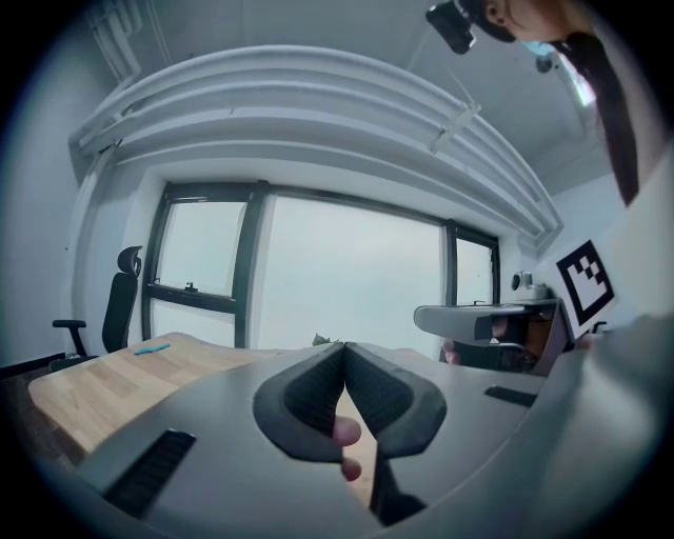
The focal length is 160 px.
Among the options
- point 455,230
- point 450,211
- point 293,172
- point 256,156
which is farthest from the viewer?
point 455,230

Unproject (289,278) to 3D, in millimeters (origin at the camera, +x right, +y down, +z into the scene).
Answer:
(-360, 75, 1089)

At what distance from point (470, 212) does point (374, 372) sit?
161.9 cm

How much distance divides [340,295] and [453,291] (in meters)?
1.031

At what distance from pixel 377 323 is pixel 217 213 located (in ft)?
4.879

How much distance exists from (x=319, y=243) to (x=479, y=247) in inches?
68.64

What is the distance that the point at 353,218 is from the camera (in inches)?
48.05

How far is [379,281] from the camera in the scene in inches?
47.62

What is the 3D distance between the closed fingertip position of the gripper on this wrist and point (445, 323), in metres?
0.087

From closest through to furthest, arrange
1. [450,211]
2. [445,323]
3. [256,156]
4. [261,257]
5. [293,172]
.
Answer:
[445,323]
[256,156]
[293,172]
[261,257]
[450,211]

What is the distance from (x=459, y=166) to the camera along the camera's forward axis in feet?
3.034

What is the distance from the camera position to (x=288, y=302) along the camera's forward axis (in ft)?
3.508

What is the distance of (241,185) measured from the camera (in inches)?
39.70

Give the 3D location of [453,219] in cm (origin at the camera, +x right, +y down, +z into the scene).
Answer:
(111.0, -47.5, 133.5)

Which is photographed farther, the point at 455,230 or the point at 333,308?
the point at 455,230

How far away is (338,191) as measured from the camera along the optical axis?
1140 mm

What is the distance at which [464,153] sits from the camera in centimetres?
77.1

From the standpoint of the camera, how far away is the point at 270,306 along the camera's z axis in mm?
1045

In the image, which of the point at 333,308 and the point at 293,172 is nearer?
the point at 293,172

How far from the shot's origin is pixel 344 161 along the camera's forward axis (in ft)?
2.912

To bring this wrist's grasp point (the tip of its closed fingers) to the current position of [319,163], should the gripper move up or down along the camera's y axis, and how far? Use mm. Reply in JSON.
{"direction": "up", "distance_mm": 679}

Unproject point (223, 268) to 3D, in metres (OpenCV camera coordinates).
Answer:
(-0.829, 0.009, 0.987)

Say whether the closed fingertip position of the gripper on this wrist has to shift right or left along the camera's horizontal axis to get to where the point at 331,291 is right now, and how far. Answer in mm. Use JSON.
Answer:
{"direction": "left", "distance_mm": 72}

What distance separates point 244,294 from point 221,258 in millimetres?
342

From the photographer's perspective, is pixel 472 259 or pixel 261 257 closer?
pixel 261 257

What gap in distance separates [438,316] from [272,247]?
44.71 inches

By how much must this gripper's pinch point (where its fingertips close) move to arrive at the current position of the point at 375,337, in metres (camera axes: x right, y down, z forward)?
(0.265, 0.487, 1.048)
